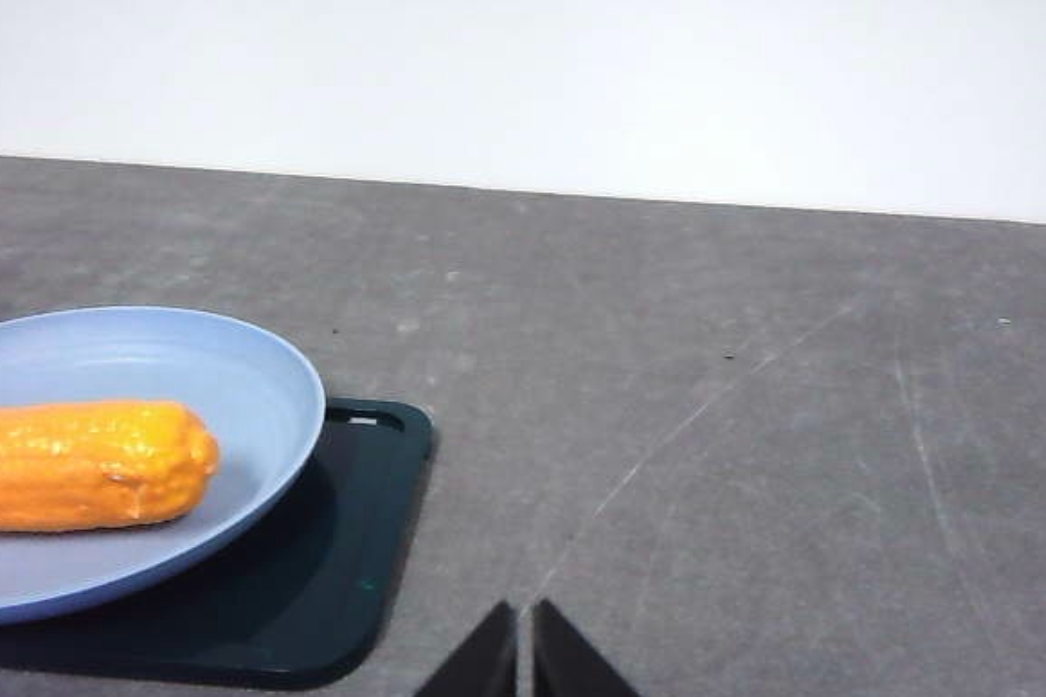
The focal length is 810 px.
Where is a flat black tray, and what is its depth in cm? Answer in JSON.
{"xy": [317, 577], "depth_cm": 29.6}
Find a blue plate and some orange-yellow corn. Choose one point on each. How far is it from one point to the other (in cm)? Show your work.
Blue plate: at (202, 370), depth ≈ 39.0 cm
Orange-yellow corn: at (65, 465), depth ≈ 28.0 cm
Difference across the image ≈ 4.1 cm
Depth difference = 39.0 - 28.0 = 11.0 cm
Total distance = √(difference across the image² + depth difference²) = √(4.1² + 11.0²) = 11.7 cm
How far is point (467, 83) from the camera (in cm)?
67.3
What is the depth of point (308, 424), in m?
0.333
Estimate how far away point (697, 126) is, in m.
0.680
